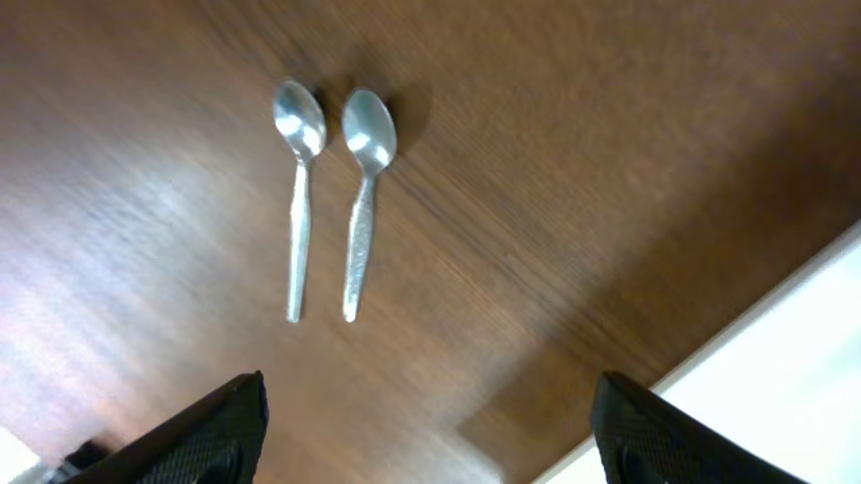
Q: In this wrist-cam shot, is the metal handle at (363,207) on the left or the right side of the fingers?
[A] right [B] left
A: [B] left
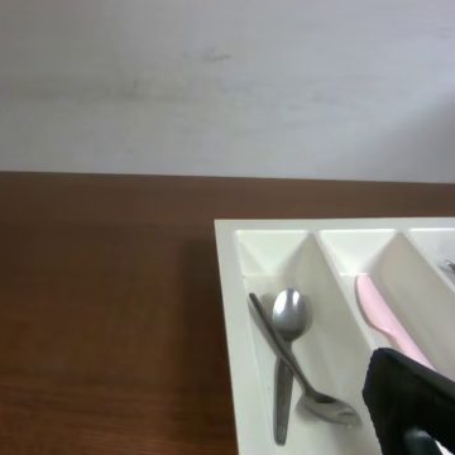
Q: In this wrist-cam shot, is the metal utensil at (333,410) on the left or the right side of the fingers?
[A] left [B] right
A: [B] right
